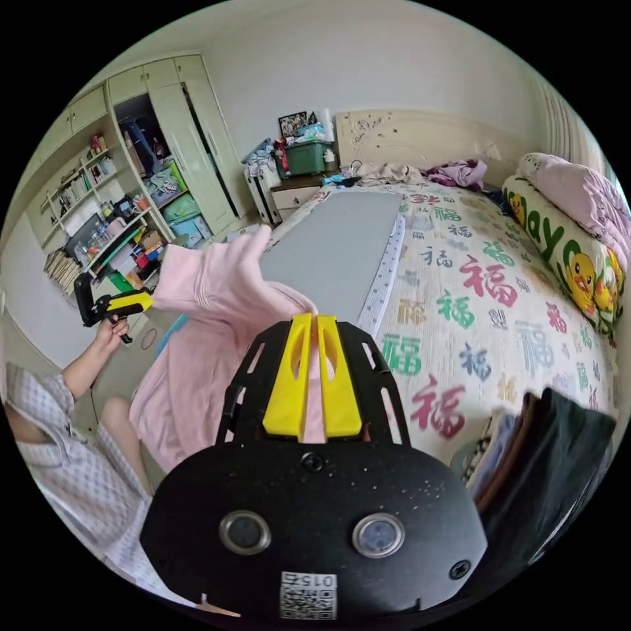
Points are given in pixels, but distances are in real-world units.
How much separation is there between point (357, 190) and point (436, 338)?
57.92 inches

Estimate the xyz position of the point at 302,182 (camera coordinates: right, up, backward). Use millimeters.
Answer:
(-186, 1650, -1838)

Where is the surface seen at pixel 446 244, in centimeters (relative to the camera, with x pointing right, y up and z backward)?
(62.3, 38.3, -73.6)

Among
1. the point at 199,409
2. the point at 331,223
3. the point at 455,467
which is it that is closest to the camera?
the point at 455,467

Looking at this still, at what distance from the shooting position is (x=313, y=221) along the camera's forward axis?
42.53 inches

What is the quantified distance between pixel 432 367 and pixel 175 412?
29.46 inches

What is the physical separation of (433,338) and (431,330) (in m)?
0.030

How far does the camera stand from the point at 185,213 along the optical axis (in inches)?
83.41

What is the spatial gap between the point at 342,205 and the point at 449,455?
4.781 feet

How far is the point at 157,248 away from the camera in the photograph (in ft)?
6.375

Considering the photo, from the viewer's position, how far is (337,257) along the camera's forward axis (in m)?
0.792

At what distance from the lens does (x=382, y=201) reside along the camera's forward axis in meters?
1.136

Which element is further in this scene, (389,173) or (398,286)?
(389,173)

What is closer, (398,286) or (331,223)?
(398,286)

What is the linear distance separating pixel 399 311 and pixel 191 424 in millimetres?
711

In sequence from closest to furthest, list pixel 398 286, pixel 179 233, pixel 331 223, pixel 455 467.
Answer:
pixel 455 467 → pixel 398 286 → pixel 331 223 → pixel 179 233

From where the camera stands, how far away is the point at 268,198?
2183 mm

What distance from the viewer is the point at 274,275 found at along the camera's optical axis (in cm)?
79.3

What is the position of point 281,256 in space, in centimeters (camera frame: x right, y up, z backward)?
(-18.0, 33.4, -88.8)

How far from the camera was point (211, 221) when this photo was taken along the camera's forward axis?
8.272 ft

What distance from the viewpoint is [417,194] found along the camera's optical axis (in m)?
1.159

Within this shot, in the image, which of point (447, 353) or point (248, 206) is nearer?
point (447, 353)

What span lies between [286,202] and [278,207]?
172 millimetres
